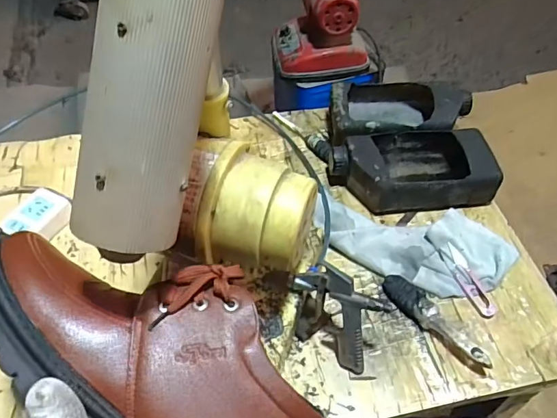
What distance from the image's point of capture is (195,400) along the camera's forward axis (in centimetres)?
30.8

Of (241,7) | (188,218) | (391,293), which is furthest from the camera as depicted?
(241,7)

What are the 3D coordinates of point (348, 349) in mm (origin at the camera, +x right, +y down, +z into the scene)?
(75, 151, 493)

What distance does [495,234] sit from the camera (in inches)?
24.06

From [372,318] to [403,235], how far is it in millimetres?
122

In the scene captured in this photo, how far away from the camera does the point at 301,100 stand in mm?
1097

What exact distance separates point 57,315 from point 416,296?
15.10 inches

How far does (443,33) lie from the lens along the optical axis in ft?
6.077

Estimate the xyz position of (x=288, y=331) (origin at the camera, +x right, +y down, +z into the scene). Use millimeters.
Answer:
(11, 126, 474)

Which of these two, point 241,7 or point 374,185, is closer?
point 374,185

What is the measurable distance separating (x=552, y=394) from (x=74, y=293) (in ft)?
3.454

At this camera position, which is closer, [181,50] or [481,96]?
[181,50]

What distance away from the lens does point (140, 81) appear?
0.246 meters

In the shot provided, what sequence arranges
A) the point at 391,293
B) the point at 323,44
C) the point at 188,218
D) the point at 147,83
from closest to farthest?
the point at 147,83
the point at 188,218
the point at 391,293
the point at 323,44

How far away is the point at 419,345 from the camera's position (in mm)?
525

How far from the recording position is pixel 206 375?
0.313m

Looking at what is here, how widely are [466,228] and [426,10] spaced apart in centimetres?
167.6

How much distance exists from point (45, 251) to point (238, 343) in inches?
6.37

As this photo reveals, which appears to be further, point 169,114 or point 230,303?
point 230,303

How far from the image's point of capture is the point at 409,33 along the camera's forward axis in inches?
73.68

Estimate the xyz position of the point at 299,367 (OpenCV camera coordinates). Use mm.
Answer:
(23, 175, 507)

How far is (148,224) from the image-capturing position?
271 mm

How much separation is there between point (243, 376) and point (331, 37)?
0.893 meters
